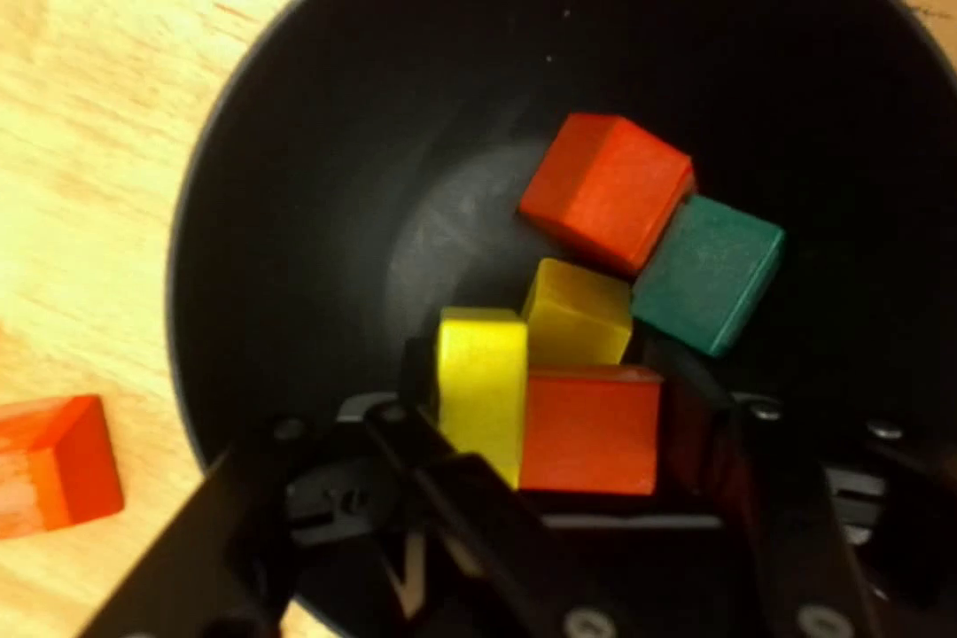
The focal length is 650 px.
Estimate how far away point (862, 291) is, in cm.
15.3
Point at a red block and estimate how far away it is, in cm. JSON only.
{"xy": [591, 431], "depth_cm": 14.8}
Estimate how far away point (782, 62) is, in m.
0.150
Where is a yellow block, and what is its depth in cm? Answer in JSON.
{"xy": [483, 391], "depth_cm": 14.0}
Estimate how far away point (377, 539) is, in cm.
12.4
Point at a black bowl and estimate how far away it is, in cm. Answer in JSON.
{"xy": [287, 221], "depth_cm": 16.4}
